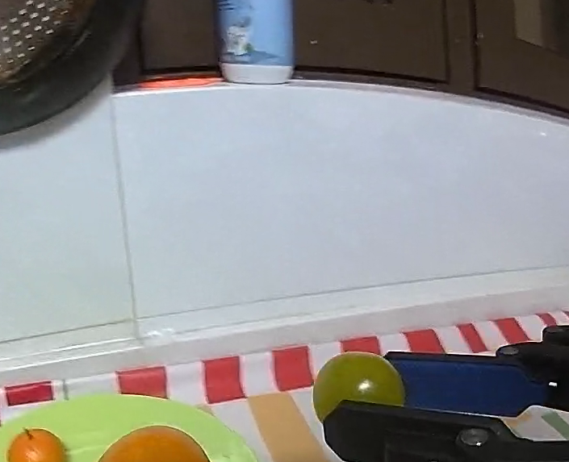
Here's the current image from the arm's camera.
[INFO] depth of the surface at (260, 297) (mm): 434
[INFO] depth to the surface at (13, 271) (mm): 340
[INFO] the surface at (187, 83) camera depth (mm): 380
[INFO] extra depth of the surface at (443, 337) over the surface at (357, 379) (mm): 354
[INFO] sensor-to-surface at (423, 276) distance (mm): 506
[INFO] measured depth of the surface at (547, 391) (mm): 134
